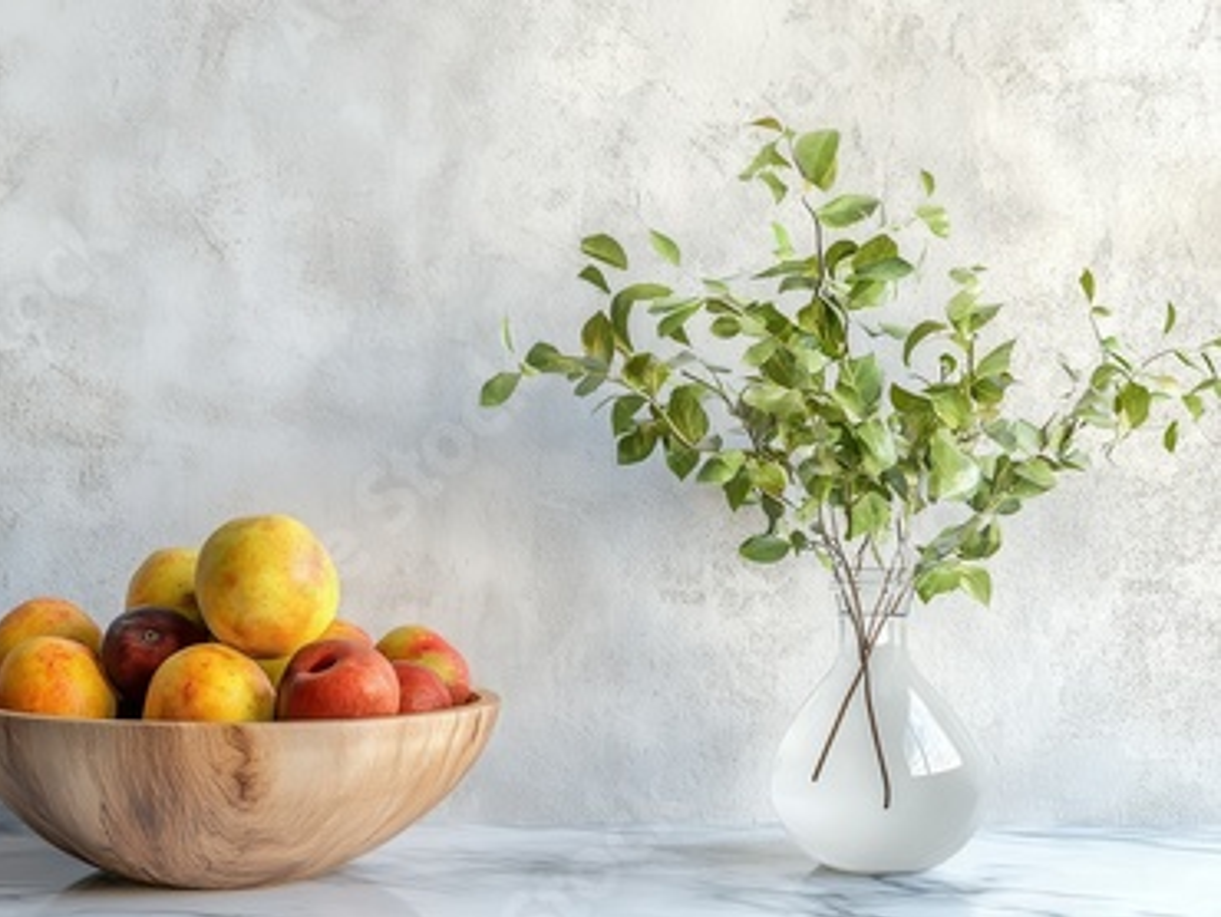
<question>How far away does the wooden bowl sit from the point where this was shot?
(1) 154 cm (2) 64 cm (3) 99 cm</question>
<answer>1</answer>
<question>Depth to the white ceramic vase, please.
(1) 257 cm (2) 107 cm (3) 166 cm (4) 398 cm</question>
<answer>3</answer>
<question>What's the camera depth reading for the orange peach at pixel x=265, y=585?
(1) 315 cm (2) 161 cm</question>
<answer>2</answer>
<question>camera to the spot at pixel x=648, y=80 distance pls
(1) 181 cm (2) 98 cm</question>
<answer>1</answer>
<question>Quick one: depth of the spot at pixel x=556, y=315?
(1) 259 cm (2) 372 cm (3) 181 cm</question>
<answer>3</answer>
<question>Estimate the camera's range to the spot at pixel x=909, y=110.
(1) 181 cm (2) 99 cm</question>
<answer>1</answer>
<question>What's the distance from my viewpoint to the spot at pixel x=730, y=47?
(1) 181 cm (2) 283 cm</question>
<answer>1</answer>
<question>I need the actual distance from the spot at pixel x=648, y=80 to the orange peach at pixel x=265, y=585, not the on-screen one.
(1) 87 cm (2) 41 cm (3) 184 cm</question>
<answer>2</answer>
